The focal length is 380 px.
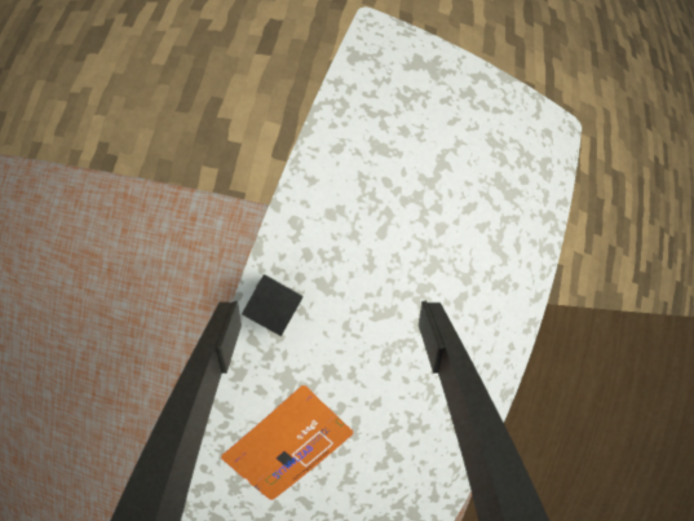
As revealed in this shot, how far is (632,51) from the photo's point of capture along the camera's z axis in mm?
1497

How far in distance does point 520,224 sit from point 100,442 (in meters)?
0.375

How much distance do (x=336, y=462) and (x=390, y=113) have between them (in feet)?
0.865

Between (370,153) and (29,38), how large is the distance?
178.7 centimetres

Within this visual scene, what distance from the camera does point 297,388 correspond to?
0.816 feet

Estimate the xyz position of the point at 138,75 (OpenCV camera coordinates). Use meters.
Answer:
(-0.732, -0.664, 1.084)

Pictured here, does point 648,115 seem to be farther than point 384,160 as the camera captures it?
Yes

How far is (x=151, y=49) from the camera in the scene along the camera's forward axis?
1.093m

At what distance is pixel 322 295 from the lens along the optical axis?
0.835 feet

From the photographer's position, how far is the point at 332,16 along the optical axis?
120.7 centimetres

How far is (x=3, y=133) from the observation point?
3.208ft

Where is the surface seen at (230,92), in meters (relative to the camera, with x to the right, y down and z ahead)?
(-0.385, -0.567, 1.136)

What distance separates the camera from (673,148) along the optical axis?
150.7 centimetres

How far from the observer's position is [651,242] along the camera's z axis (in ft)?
4.672

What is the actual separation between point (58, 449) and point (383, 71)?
0.403 m

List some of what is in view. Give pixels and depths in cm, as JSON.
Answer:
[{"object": "card", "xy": [287, 444], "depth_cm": 24.5}, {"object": "cube", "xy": [272, 305], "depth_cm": 22.1}]

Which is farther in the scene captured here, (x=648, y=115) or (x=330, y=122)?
(x=648, y=115)
